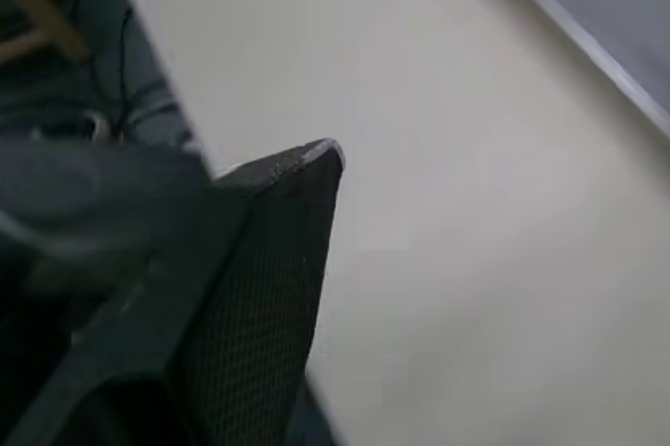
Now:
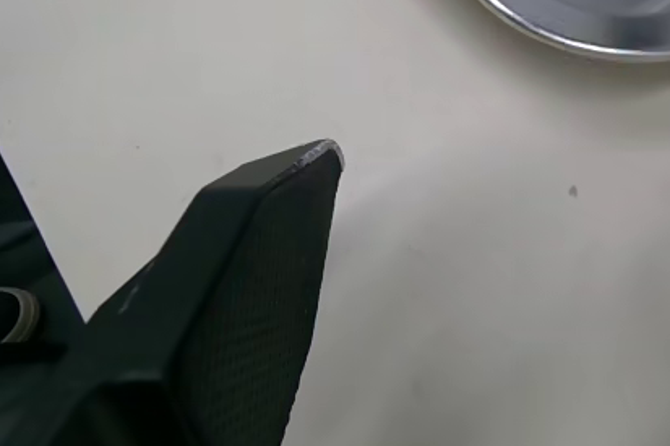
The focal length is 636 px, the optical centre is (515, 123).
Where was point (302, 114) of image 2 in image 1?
[562, 336]
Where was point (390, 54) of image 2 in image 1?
[642, 268]
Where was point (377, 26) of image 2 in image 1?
[625, 235]
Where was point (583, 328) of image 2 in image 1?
out of view
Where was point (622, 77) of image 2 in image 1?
out of view
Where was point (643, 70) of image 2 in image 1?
out of view
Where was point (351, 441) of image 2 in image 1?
out of view
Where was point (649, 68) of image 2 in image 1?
out of view
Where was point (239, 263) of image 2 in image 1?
on the gripper
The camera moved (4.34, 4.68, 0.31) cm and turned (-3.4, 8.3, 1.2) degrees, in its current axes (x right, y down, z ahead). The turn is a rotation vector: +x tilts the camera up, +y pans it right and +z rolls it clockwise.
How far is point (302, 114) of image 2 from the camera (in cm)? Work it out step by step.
Same point in image 1: (562, 336)
Lens distortion: small
Corrected for the turn = (562, 336) rotated by (3.4, -8.3, -1.2) degrees = (474, 295)
Disparity in y = 295 - 114 = 181 px
Pixels from centre = 295 - 123 = 172 px
Depth = (focal length · move down - pixels from centre · move ahead) / disparity = (636 · 4.68 - 172 · 0.31) / 181 = (2976.48 - 53.32) / 181 = 2923.16 / 181 = 16.2 cm
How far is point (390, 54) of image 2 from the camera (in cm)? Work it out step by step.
Same point in image 1: (642, 268)
Lens distortion: small
Corrected for the turn = (642, 268) rotated by (3.4, -8.3, -1.2) degrees = (550, 225)
Disparity in y = 225 - 54 = 171 px
Pixels from centre = 225 - 123 = 102 px
Depth = (focal length · move down - pixels from centre · move ahead) / disparity = (636 · 4.68 - 102 · 0.31) / 171 = (2976.48 - 31.62) / 171 = 2944.86 / 171 = 17.2 cm
